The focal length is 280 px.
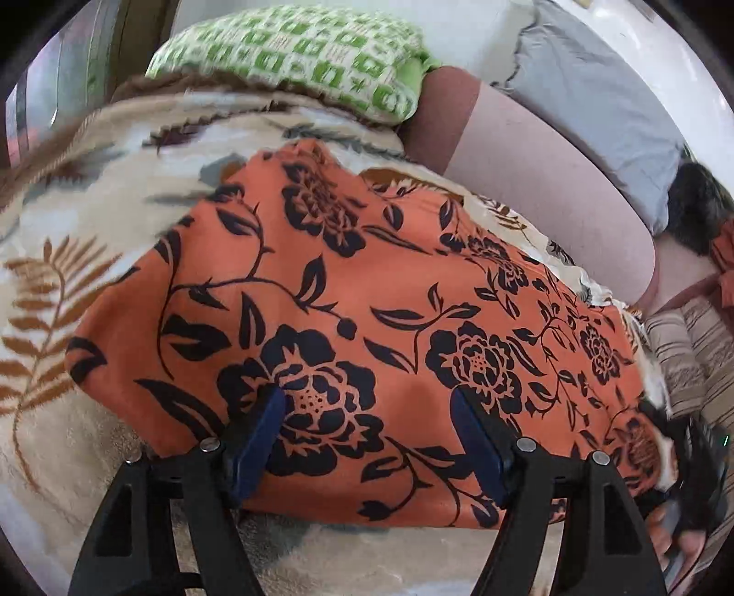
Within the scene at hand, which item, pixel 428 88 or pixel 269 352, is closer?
pixel 269 352

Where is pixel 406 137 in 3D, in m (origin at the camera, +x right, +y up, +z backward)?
(0.071, 0.310, -0.419)

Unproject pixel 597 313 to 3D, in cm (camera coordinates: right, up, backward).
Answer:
(31.1, 0.2, -28.2)

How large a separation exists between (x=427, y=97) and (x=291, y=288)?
18.53 inches

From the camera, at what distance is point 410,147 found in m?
0.426

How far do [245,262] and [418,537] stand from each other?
6.27 inches

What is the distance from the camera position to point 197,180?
0.623ft

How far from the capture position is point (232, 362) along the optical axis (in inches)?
4.03

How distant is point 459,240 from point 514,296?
0.070 meters

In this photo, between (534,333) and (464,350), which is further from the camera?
(534,333)

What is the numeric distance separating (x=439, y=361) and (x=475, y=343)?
3.5 centimetres

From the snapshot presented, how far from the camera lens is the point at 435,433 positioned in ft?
0.404

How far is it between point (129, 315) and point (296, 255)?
0.088 metres

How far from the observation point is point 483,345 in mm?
167

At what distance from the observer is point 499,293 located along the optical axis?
20.9 cm

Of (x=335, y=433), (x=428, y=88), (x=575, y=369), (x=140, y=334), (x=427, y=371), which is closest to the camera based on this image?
(x=140, y=334)

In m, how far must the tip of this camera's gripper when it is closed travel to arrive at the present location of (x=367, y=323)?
0.033

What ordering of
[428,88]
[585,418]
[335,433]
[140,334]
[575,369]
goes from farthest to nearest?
[428,88] → [575,369] → [585,418] → [335,433] → [140,334]

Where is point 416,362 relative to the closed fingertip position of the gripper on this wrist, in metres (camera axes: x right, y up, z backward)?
(0.026, 0.011, -0.011)

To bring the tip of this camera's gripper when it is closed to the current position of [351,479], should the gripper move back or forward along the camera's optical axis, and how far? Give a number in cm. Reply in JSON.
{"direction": "back", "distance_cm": 3.3}

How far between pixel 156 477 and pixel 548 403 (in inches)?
8.80

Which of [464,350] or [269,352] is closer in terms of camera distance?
[269,352]

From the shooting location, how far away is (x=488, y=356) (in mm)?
164

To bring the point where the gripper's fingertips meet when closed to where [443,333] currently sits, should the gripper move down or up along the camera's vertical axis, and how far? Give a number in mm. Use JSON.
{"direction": "up", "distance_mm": 24}

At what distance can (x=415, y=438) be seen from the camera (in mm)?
119

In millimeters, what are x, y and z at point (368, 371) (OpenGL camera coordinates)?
(1, -26, -130)

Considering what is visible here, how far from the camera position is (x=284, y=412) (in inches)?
4.07
